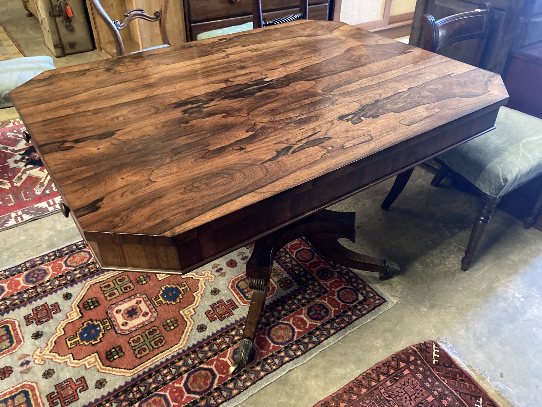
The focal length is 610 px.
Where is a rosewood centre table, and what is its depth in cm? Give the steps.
Location: (245, 142)
Edge pixels: (52, 176), (507, 96)
Size in the image = sqrt((507 - 52)**2 + (176 - 96)**2) = 462 px
True size ~ 118.0 cm
Distance from the camera = focal length * true size / size in the image = 610 * 118.0 / 462 = 155.8 cm
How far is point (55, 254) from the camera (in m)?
2.051
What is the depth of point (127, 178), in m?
1.380
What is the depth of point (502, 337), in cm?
181.6
